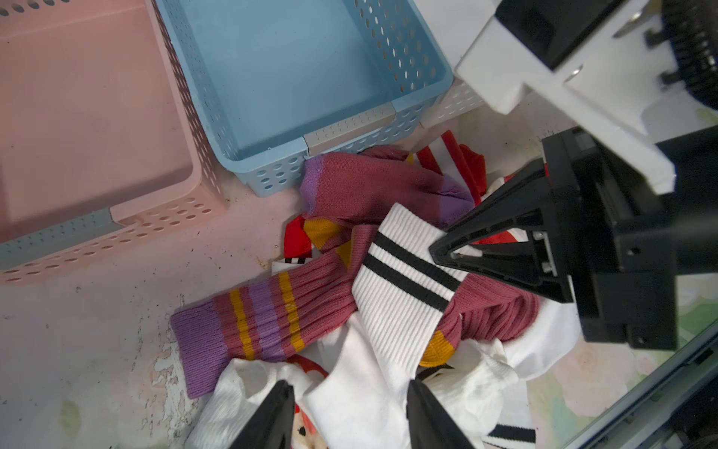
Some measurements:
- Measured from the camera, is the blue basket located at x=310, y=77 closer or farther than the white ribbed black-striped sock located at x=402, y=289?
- farther
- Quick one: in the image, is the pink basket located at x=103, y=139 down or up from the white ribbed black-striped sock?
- up
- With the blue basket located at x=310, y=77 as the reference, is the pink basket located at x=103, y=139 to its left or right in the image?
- left
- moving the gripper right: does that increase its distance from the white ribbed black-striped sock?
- no
